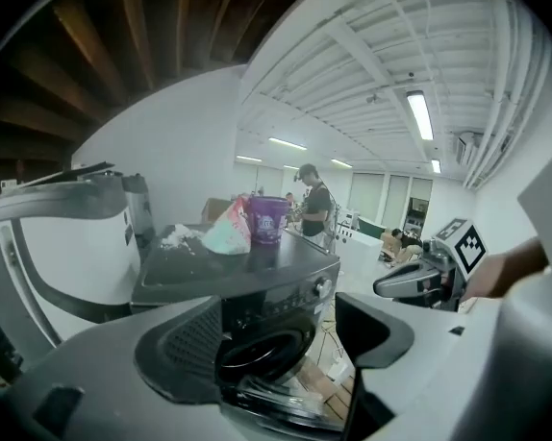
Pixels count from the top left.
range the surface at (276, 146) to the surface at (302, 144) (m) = 0.87
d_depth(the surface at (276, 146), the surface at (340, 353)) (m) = 3.48
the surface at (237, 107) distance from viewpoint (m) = 1.38
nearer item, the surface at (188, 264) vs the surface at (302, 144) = surface at (188, 264)
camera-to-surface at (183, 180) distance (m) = 1.26
